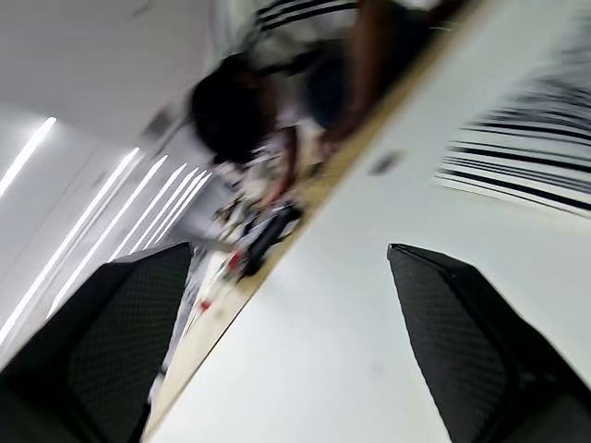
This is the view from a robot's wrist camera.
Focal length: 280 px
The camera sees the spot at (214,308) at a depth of 75.9 cm.
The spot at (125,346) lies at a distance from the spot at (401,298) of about 8.0 cm.
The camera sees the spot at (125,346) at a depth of 6.4 cm.
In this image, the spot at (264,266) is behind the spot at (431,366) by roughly 55.1 cm.
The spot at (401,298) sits 9.4 cm from the camera.
